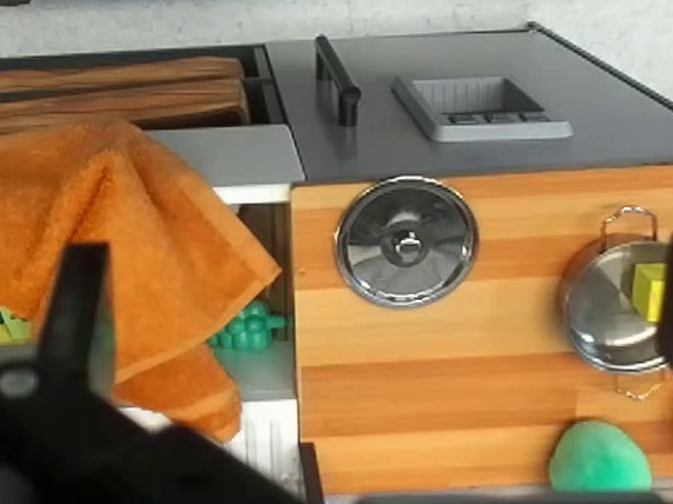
distance camera to the orange cloth @ [7, 196] (cm): 70
distance camera to the plain green ball @ [597, 459] (cm): 78
distance camera to the lid @ [406, 231] (cm): 73
distance camera to the small pot @ [610, 330] (cm): 75
object width the lid @ [406, 231] (cm): 10
